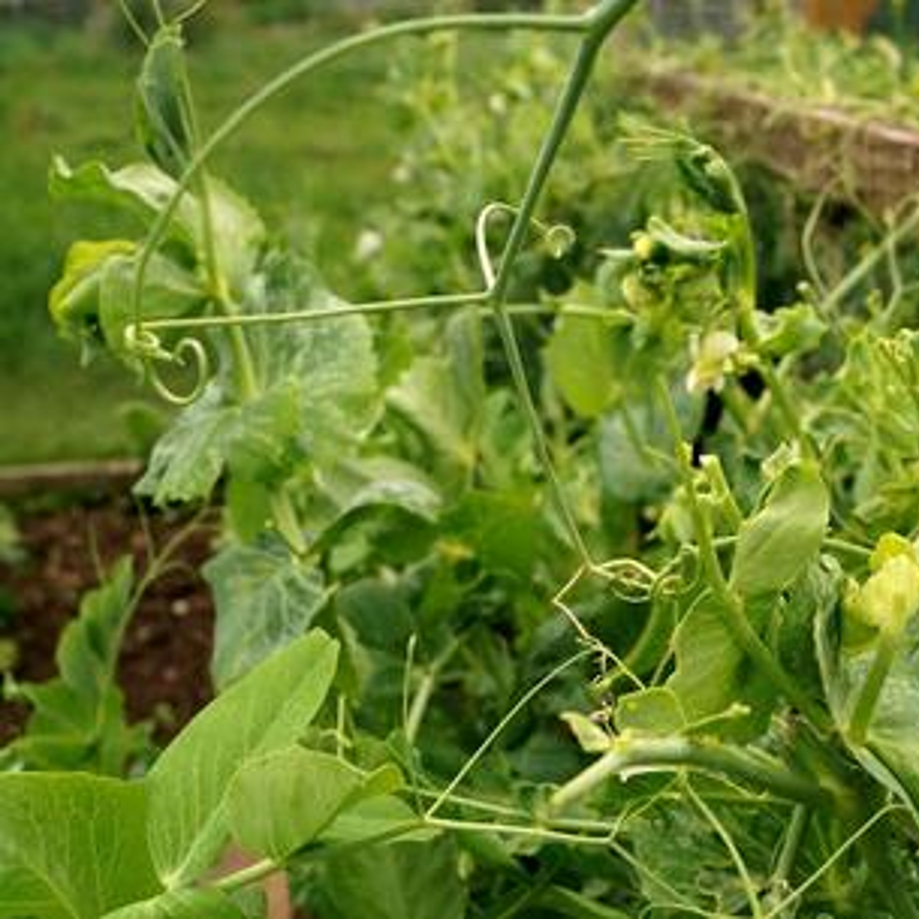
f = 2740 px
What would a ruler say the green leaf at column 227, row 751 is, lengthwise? 0.060 m
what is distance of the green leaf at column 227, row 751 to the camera 0.576 m
